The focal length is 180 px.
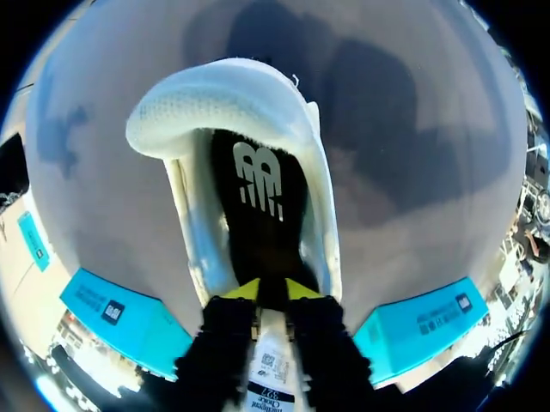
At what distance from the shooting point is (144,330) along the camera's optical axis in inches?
8.08

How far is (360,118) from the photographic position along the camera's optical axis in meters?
0.129

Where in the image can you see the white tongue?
(271, 364)

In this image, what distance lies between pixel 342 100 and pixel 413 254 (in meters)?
0.226

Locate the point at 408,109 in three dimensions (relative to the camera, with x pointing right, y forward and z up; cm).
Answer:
(12.9, 11.7, 9.6)

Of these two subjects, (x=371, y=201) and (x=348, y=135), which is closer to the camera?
(x=348, y=135)

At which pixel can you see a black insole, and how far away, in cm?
(258, 201), 12.5 cm

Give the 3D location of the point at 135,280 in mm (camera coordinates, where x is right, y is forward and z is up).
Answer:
(-263, 252, -133)

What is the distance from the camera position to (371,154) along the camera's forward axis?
0.143 m

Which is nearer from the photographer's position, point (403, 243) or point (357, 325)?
point (403, 243)

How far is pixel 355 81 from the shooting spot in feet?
0.369

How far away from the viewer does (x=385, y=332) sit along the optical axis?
21.2cm

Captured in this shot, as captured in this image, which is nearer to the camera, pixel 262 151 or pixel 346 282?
pixel 262 151

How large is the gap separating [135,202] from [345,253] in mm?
260

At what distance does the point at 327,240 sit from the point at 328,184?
26mm

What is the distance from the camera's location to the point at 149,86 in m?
0.113

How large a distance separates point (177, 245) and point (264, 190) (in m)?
0.149

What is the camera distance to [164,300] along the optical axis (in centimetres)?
27.2

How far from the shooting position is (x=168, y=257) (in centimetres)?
21.2
